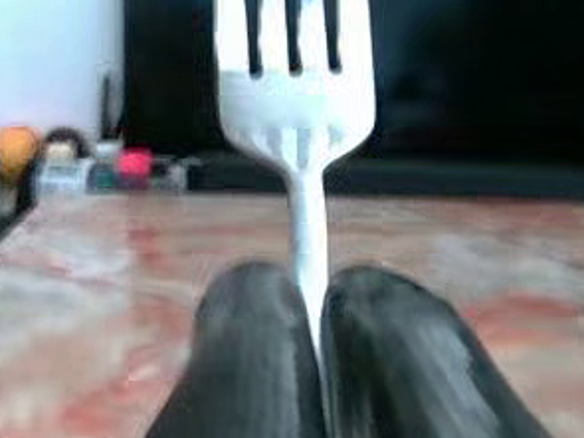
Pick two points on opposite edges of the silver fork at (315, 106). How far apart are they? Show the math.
Physical size ≈ 2.3 cm
Endpoints: (220, 111), (373, 103)
Size in the image = sqrt((373 - 220)^2 + (111 - 103)^2) = 153 px
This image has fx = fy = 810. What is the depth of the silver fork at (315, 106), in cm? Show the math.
Distance from the camera = focal length * physical size / size in the image = 810 * 2.3 / 153 = 12.2 cm
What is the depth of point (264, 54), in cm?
12.4
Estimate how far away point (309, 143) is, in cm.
12.0
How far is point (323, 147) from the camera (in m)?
0.12
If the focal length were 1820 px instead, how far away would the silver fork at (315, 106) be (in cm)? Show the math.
Distance from the camera = focal length * physical size / size in the image = 1820 * 2.3 / 153 = 27.4 cm
